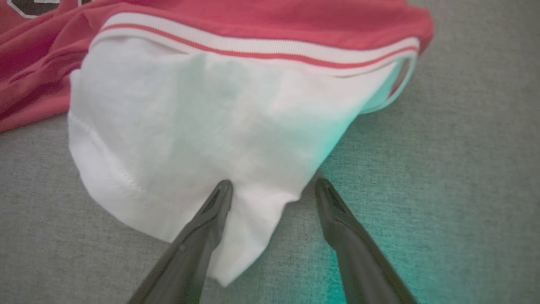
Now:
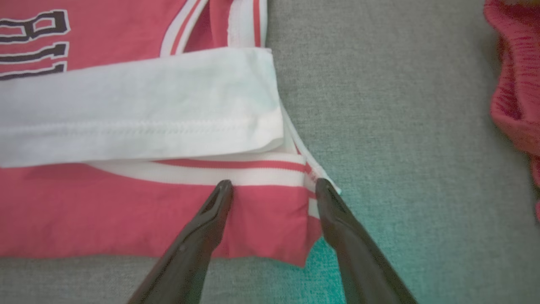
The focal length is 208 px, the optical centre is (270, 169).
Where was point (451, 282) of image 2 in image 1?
out of view
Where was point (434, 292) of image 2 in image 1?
out of view
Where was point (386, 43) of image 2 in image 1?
out of view
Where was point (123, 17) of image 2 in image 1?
out of view
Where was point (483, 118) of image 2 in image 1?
out of view
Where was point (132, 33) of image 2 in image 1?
out of view
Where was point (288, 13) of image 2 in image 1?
out of view
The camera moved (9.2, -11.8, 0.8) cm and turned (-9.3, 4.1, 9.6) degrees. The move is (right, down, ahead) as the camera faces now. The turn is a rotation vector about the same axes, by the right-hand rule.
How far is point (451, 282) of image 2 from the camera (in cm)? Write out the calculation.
In image 1: out of view, so can't triangulate
Depth ≈ 9.6 cm
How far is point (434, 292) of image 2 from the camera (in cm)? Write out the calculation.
In image 1: out of view, so can't triangulate
Depth ≈ 9.5 cm
